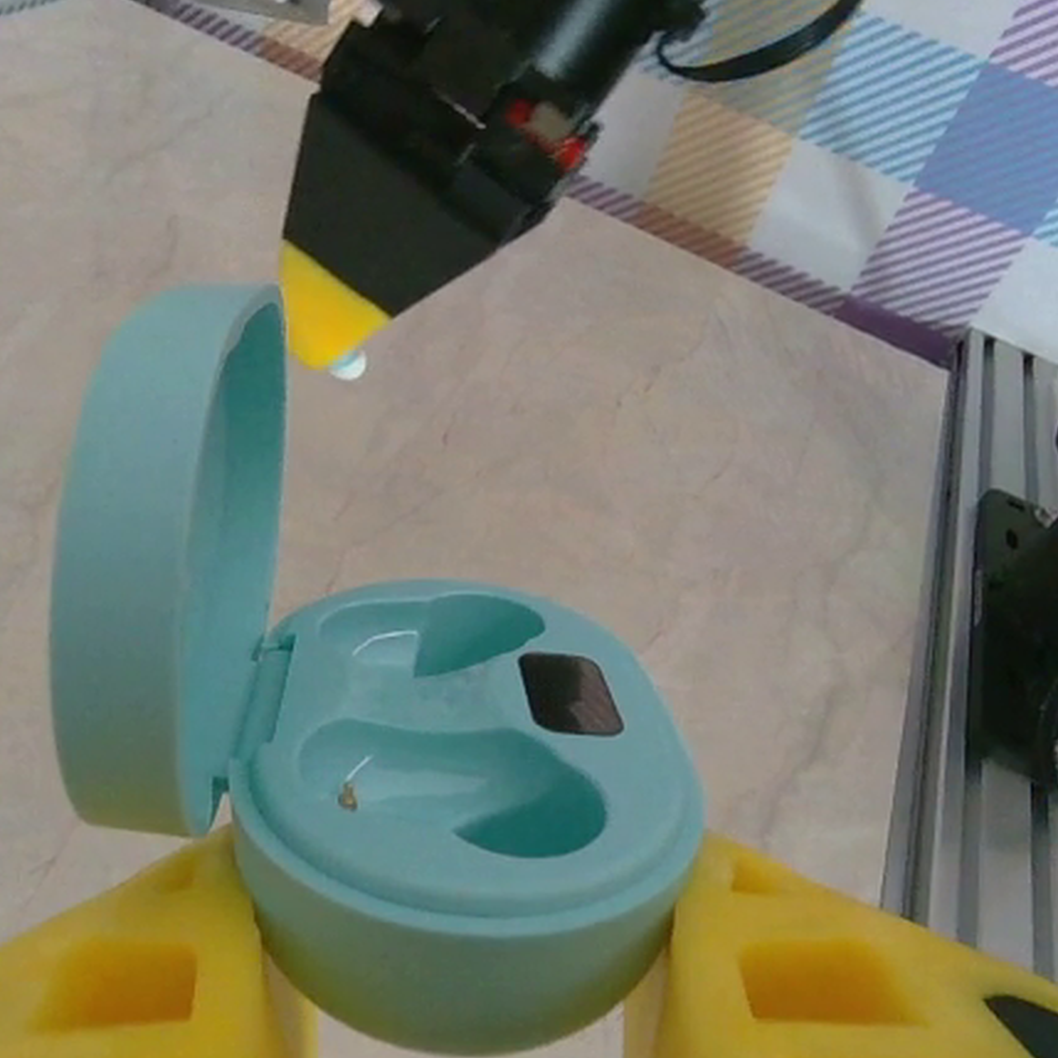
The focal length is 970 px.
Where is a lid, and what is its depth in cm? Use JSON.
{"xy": [166, 546], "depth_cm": 5.9}
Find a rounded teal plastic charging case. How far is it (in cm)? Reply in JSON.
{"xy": [452, 763], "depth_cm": 8.4}
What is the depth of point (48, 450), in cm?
41.2
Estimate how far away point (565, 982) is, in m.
0.068
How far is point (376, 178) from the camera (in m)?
0.240
